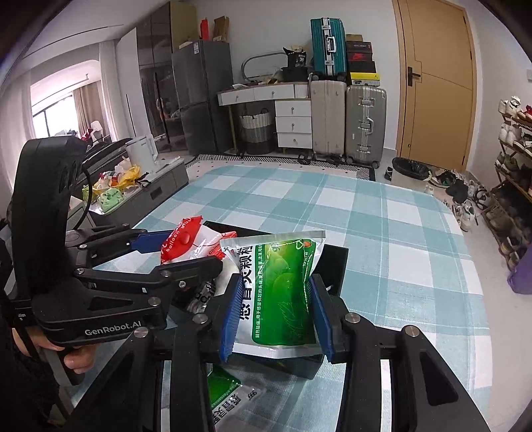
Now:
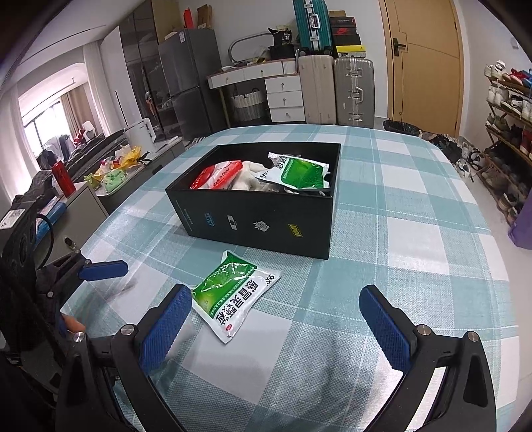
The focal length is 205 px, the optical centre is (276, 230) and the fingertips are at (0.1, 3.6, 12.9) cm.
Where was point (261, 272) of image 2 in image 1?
[244, 387]
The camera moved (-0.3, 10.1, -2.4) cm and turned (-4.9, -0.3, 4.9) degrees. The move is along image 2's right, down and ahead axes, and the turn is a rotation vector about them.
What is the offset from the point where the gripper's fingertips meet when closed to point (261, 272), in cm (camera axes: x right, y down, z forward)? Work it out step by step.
Same point in image 1: (244, 387)
Lens distortion: too large to triangulate
Depth ≈ 18.8 cm
Right of the camera ≈ -1.4 cm
Down from the camera ≈ 4.0 cm
From the fingertips = (right, down, depth) - fingertips = (-1.4, 4.0, 18.8) - (0.1, 3.6, 12.9) = (-1.5, 0.4, 5.9) cm
Would the fingertips close on that exact spot? no
